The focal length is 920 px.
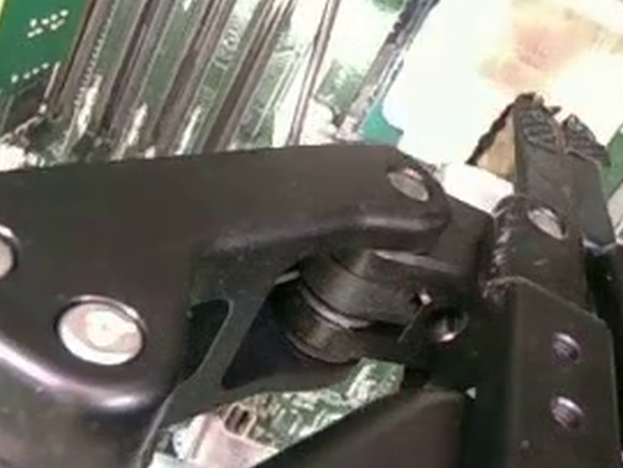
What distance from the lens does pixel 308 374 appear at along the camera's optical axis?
0.11 meters

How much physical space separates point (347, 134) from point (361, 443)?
0.12 meters

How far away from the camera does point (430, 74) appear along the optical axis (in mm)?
172

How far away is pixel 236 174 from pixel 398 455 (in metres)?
0.04

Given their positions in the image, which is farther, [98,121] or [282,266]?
[98,121]

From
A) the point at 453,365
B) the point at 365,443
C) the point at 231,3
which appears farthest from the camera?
the point at 231,3

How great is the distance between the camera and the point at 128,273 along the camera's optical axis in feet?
0.26

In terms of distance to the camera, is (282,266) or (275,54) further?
(275,54)

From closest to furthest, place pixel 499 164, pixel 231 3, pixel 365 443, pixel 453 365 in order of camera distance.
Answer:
pixel 365 443, pixel 453 365, pixel 499 164, pixel 231 3

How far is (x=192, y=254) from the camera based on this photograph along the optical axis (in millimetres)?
86

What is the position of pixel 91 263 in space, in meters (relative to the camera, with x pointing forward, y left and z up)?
(0.079, 0.018, -0.002)

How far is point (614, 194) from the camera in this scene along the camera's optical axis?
188mm

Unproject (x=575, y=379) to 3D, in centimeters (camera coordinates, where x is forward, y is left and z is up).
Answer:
(8.5, -2.5, -1.4)

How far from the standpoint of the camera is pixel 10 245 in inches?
3.06

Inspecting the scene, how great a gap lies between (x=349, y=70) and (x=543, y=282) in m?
0.09

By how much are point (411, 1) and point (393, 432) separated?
0.355 ft

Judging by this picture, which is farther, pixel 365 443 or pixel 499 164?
pixel 499 164

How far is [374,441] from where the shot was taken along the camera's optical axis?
0.254ft

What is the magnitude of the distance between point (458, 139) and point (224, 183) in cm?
9.0

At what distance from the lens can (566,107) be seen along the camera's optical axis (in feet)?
0.56

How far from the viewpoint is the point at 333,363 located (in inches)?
4.34

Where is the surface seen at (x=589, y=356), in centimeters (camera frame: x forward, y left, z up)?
(9.0, -2.8, -1.2)

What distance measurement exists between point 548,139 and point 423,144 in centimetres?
3.6
